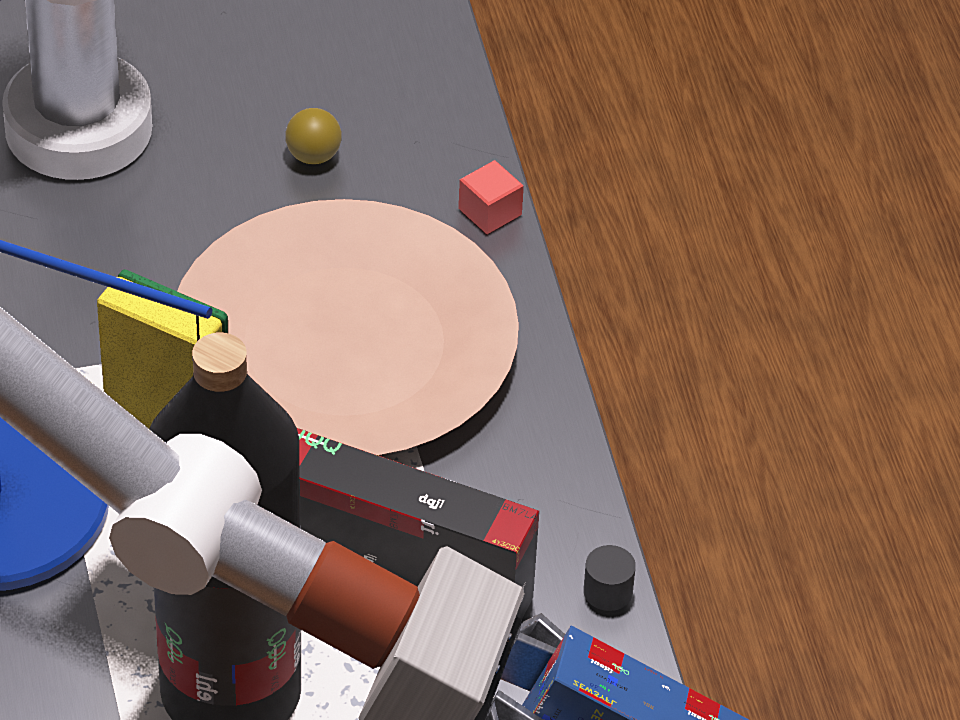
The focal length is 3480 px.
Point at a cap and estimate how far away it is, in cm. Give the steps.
Location: (609, 577)
Edges: (605, 610), (612, 545)
Size in pixels = √((612 - 605)² + (610 - 545)²) = 65 px
Real size ≈ 4.1 cm
Distance from the camera = focal length × real size / size in pixels = 3480 × 4.1 / 65 = 219.5 cm
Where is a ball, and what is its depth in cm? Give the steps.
Location: (313, 136)
Edges: (286, 136), (341, 136)
Size in pixels = 341 - 286 = 55 px
Real size ≈ 3.9 cm
Distance from the camera = focal length × real size / size in pixels = 3480 × 3.9 / 55 = 246.8 cm
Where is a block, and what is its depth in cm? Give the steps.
Location: (490, 197)
Edges: (463, 212), (518, 181)
Size in pixels = √((518 - 463)² + (212 - 181)²) = 63 px
Real size ≈ 4.6 cm
Distance from the camera = focal length × real size / size in pixels = 3480 × 4.6 / 63 = 254.1 cm
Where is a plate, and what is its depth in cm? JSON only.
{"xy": [363, 318], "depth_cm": 236.6}
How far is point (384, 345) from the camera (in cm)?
235.0
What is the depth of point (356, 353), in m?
2.35
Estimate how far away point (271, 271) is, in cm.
238.8
